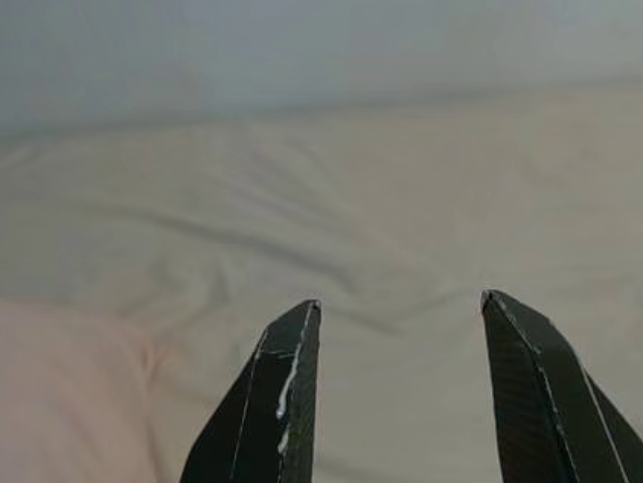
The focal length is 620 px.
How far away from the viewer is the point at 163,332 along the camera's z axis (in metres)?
0.612

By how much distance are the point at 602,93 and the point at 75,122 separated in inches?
31.51

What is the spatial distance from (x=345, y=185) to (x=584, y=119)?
0.404m

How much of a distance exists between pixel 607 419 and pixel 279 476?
0.042 m

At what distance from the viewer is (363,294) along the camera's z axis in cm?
64.6

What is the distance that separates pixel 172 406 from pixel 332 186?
34.4 cm

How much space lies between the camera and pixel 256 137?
85.2cm

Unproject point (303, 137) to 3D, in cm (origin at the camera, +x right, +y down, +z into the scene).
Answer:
(-2.3, -14.2, 85.4)

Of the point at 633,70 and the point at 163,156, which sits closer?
the point at 163,156

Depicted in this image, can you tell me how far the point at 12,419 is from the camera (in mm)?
378

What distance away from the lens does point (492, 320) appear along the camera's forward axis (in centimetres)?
11.0

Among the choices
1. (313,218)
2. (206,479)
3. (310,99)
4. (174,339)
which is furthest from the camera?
(310,99)

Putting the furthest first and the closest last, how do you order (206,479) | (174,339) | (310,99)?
(310,99) > (174,339) > (206,479)

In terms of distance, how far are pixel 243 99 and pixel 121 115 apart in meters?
0.166

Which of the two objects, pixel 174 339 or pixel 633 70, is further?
pixel 633 70

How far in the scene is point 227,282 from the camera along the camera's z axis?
66.0 centimetres

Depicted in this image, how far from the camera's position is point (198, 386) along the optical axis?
1.861ft

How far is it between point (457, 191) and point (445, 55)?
23.7cm

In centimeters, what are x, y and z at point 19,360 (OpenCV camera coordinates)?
(-19.2, 7.5, 41.0)

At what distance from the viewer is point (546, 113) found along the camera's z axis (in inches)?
36.23

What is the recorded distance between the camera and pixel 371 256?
27.11 inches

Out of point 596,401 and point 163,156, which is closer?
point 596,401

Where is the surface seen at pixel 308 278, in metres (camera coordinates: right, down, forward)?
(-0.013, 0.038, 0.665)
